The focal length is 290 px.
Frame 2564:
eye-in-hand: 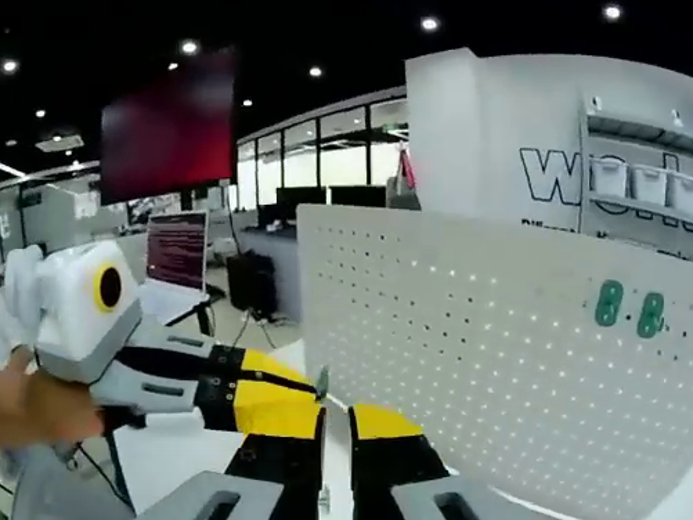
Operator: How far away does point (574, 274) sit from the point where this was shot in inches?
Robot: Approx. 8.4 in
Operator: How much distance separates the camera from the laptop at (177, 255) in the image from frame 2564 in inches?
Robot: Approx. 30.7 in
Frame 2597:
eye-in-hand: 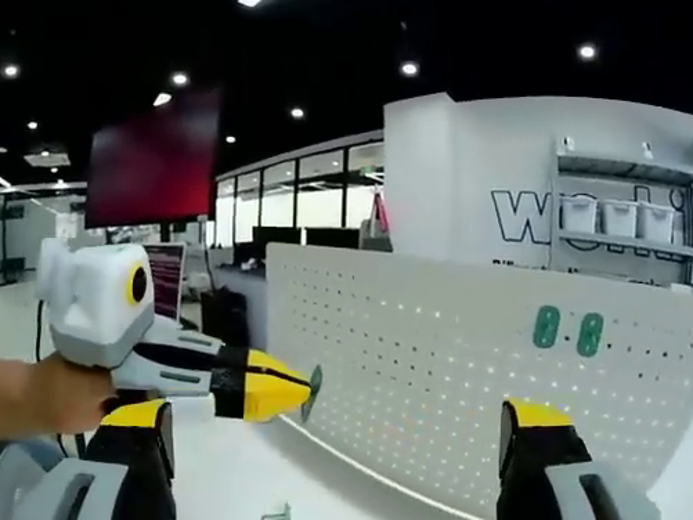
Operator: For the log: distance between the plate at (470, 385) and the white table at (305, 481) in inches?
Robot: Approx. 12.3 in
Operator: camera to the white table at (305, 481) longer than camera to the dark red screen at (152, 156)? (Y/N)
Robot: N
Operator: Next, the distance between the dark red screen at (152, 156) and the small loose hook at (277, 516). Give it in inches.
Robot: Approx. 33.8 in
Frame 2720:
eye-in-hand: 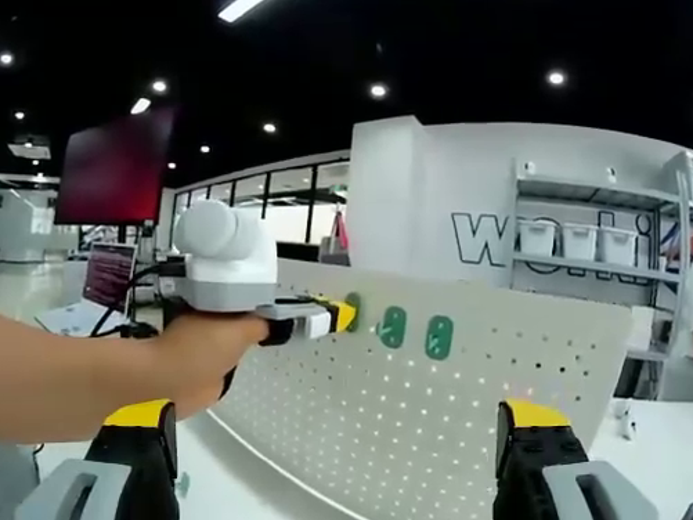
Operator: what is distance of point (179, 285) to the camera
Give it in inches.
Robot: Approx. 7.4 in
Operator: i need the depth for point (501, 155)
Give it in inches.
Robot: Approx. 92.7 in
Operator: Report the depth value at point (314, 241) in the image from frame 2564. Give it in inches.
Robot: Approx. 19.1 in
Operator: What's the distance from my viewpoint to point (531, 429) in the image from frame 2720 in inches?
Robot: Approx. 2.8 in
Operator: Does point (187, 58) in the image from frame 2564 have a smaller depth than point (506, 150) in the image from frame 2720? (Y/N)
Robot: Y
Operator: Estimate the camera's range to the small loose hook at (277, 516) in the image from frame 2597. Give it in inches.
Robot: Approx. 11.5 in
